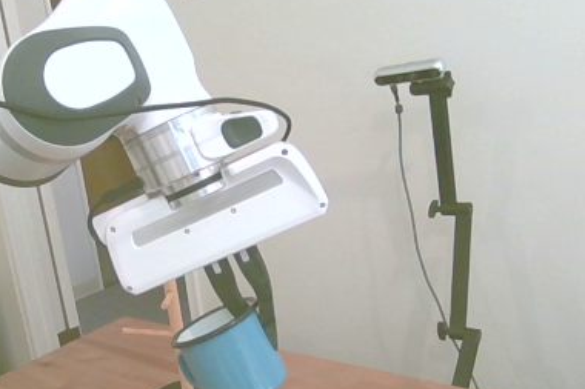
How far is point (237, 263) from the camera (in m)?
0.54
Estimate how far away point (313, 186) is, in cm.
50.8
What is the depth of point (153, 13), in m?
0.48
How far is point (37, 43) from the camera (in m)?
0.43
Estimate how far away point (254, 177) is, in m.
0.52
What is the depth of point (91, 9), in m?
0.46
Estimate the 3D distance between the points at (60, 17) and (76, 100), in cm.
7.6
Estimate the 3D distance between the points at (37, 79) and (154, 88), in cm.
9.6
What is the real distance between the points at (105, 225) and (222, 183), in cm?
11.2
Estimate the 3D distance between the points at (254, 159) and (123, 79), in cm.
12.4
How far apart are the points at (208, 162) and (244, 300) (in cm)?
13.2
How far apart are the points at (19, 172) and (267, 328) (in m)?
0.25
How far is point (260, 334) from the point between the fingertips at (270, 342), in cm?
1.8
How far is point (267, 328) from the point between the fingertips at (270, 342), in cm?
2.1
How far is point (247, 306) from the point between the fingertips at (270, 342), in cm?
4.4
